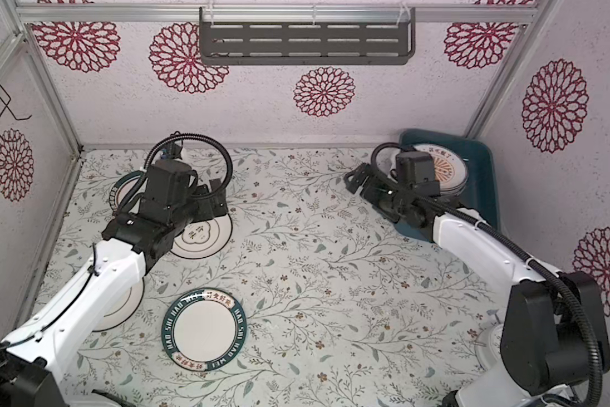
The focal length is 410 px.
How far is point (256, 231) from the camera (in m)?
1.055
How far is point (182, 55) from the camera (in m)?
1.059
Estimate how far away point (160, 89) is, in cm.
113.7
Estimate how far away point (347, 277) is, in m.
0.973
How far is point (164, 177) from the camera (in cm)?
60.0
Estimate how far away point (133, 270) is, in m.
0.541
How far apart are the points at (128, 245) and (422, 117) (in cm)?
99.2
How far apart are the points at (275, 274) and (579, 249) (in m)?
0.649
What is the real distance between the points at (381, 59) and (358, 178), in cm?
31.8
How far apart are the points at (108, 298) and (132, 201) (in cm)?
16.5
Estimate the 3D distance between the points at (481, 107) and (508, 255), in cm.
78.3
